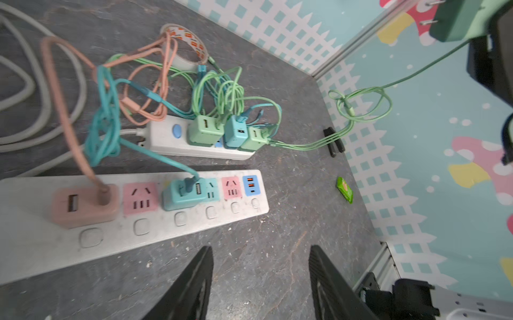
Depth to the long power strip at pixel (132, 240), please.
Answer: Around 18.8 cm.
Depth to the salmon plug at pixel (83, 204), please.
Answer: Around 14.2 cm.
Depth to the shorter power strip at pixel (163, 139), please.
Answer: Around 25.0 cm.
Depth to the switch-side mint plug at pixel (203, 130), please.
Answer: Around 24.4 cm.
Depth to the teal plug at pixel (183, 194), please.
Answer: Around 18.7 cm.
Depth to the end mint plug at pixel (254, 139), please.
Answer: Around 30.4 cm.
